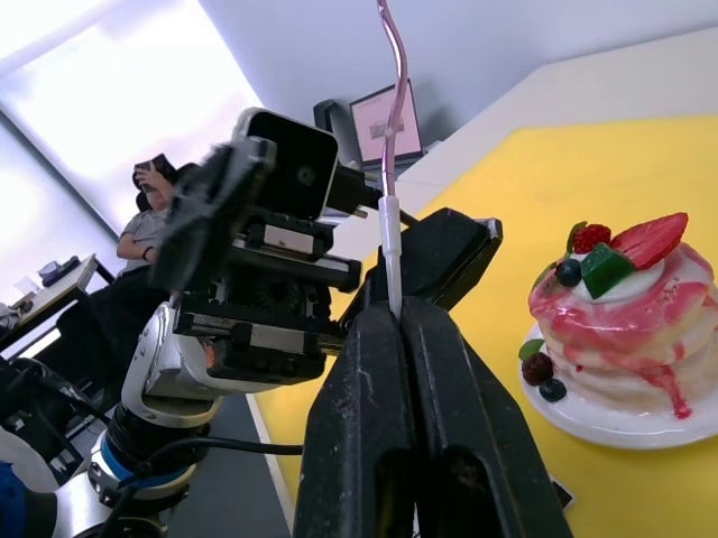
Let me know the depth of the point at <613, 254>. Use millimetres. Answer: Approximately 205 mm
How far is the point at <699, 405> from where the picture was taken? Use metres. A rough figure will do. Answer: Approximately 0.21 m
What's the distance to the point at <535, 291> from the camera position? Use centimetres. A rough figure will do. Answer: Approximately 25 cm
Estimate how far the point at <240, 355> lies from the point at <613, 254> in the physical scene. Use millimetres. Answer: Approximately 174 mm
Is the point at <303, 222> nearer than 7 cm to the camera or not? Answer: No
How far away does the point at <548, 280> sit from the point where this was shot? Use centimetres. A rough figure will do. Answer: Approximately 24 cm
